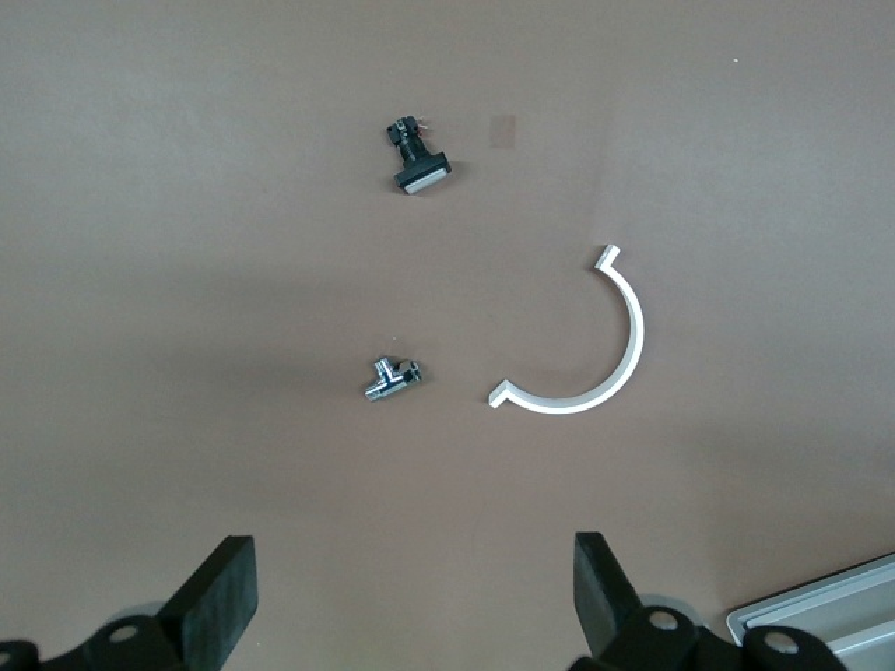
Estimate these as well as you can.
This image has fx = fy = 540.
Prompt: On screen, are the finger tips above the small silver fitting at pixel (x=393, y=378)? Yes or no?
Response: No.

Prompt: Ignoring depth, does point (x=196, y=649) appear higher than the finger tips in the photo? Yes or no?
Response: No.

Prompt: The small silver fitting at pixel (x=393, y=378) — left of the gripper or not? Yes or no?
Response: yes

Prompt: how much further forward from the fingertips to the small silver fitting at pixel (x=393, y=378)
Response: That'd be 14.7 inches.

